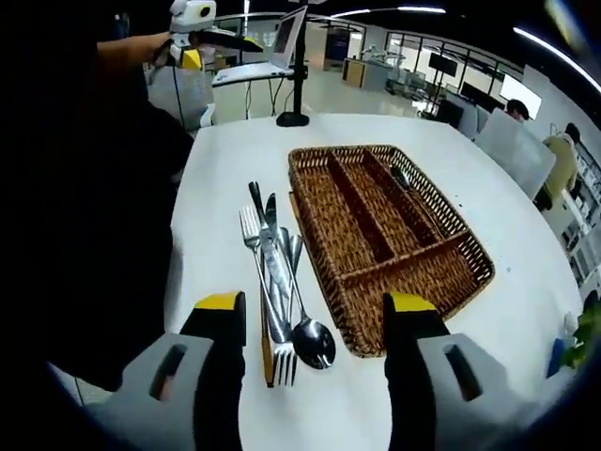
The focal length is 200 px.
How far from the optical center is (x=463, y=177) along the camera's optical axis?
0.47 m

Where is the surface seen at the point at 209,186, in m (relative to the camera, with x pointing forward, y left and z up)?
(0.361, 0.201, 0.046)

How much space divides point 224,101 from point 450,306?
4259 mm

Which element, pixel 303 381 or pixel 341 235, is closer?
pixel 303 381

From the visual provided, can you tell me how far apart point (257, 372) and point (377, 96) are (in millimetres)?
5296

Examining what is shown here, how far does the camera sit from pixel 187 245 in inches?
10.44

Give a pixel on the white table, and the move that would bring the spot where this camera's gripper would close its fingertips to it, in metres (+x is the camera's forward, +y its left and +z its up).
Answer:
(221,178), offset (0.250, 0.195, 0.119)

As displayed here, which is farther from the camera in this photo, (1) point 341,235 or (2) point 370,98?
(2) point 370,98

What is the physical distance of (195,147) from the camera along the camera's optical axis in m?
0.46

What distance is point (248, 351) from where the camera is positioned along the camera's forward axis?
0.18 m

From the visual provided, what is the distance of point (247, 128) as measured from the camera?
54.4 centimetres

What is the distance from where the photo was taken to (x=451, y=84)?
364.6cm

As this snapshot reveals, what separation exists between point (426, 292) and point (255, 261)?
0.25 m

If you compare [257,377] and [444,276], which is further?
[444,276]

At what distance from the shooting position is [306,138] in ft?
1.68

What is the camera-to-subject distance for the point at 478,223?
0.34 m

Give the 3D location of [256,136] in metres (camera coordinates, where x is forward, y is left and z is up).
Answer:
(0.507, 0.147, 0.200)

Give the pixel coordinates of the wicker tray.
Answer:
(390, 240)

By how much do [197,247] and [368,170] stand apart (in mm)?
356
